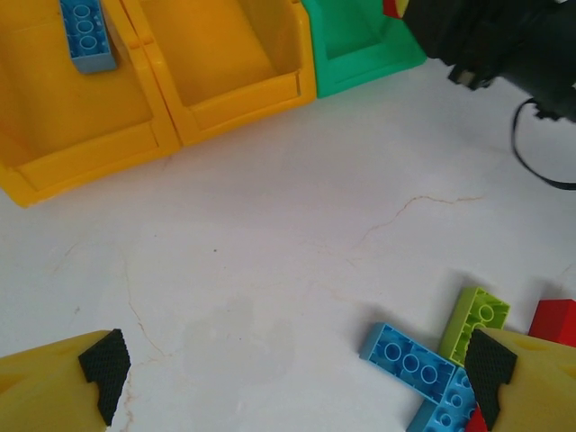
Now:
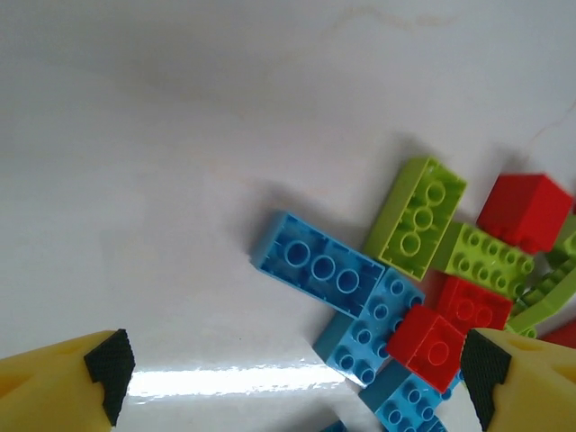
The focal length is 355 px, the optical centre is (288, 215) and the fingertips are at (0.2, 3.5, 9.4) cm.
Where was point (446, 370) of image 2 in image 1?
out of view
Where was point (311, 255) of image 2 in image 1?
[402, 353]
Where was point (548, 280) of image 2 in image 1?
out of view
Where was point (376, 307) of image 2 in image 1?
[452, 396]
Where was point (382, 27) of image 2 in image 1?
[435, 205]
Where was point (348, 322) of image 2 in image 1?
[433, 408]
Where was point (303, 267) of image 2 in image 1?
[397, 361]
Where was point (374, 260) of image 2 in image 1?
[447, 360]
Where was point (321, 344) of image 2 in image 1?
[412, 427]
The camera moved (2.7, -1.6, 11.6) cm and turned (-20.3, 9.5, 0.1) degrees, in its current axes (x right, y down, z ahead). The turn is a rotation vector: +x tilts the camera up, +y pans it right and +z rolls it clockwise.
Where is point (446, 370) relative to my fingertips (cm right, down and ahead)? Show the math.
In image 1: out of view, so can't triangulate
Depth ≈ 18.4 cm
Right of the camera = (x - centre x) * depth / focal length = (446 - 288) * 18.4 / 355 = 8.2 cm
Down from the camera = (y - centre y) * depth / focal length = (370 - 215) * 18.4 / 355 = 8.0 cm
Offset = (right, down, depth) - fingertips = (8.2, 8.0, 18.4) - (0.2, 3.5, 9.4) = (8.0, 4.5, 9.0) cm
Between the fingers? no
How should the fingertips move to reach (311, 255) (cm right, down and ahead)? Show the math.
In image 1: (402, 353)
Lens distortion: small, but there's too little parallax to triangulate reliably
Depth ≈ 18.1 cm
Right of the camera = (x - centre x) * depth / focal length = (311 - 288) * 18.1 / 355 = 1.2 cm
Down from the camera = (y - centre y) * depth / focal length = (255 - 215) * 18.1 / 355 = 2.0 cm
Offset = (right, down, depth) - fingertips = (1.2, 2.0, 18.1) - (0.2, 3.5, 9.4) = (1.0, -1.5, 8.7) cm
Between the fingers? no
